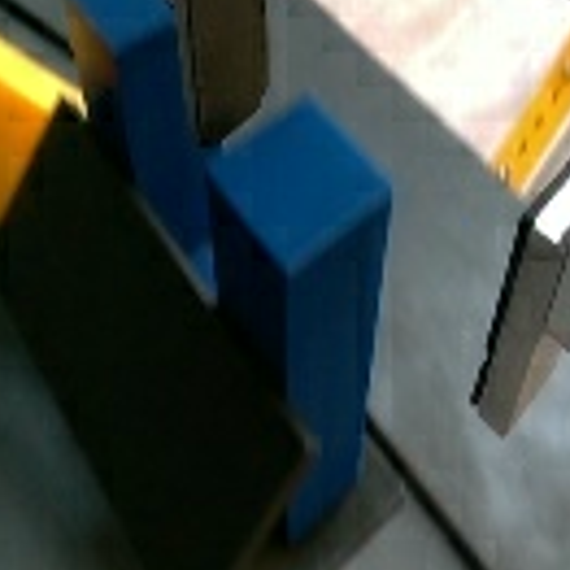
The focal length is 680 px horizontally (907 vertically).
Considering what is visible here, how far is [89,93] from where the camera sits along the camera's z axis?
7.87 inches

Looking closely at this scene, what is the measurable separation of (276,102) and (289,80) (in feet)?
0.08

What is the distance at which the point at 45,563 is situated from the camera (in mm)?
148

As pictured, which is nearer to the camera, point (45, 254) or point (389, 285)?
point (45, 254)

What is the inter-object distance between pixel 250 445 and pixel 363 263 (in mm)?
41

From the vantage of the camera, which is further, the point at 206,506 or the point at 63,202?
the point at 63,202

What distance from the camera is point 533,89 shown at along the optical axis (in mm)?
617

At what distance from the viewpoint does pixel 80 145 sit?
20.4 cm

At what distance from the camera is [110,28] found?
0.18 meters

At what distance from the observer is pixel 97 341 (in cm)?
19.0

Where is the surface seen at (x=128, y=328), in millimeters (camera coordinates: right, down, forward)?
(-42, 9, 185)

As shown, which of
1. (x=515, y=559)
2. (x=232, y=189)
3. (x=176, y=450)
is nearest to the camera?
(x=232, y=189)

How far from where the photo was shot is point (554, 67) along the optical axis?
0.56 metres

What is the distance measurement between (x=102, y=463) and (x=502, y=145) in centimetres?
47.0

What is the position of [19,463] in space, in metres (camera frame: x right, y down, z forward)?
(-0.065, 0.033, 0.166)

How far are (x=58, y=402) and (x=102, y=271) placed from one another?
3.1 cm

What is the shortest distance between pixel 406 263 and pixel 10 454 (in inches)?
13.10

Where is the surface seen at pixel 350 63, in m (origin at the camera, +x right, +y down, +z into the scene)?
(0.054, -0.135, 0.569)

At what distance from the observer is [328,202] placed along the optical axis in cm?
14.7

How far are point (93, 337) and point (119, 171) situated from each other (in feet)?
0.12

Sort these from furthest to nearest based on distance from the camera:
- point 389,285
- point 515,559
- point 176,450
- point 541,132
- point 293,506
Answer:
point 541,132
point 389,285
point 515,559
point 293,506
point 176,450

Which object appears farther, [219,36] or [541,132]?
[541,132]

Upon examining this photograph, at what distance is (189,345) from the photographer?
17.3cm
